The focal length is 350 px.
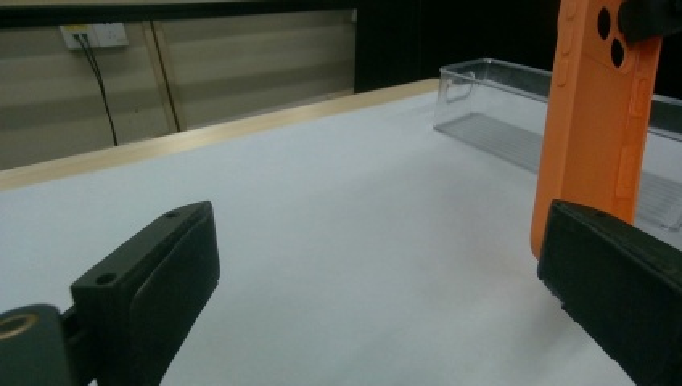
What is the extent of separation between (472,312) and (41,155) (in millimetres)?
1496

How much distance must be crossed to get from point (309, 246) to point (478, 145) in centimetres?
24.1

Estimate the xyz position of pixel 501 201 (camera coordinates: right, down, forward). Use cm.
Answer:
(14.1, 0.7, 30.8)

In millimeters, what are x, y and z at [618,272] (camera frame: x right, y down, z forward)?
(56, 16, 70)

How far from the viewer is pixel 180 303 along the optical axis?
75 mm

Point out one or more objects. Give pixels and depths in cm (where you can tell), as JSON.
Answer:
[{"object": "clear tray", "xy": [501, 105]}, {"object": "case", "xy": [597, 121], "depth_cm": 18.1}]

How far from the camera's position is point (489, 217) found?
287 mm

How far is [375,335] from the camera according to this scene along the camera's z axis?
196 mm

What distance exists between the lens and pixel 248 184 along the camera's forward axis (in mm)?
320

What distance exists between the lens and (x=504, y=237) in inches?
10.58

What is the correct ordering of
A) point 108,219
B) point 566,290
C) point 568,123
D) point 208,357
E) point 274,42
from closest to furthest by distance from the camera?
point 566,290 → point 568,123 → point 208,357 → point 108,219 → point 274,42

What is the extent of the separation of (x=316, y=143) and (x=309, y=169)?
0.185 ft

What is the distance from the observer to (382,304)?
0.700 feet

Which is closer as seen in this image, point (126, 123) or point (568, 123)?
point (568, 123)

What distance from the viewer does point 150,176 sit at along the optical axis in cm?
32.8

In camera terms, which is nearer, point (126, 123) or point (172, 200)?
point (172, 200)

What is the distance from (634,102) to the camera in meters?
0.193

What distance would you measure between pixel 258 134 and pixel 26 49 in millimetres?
1129
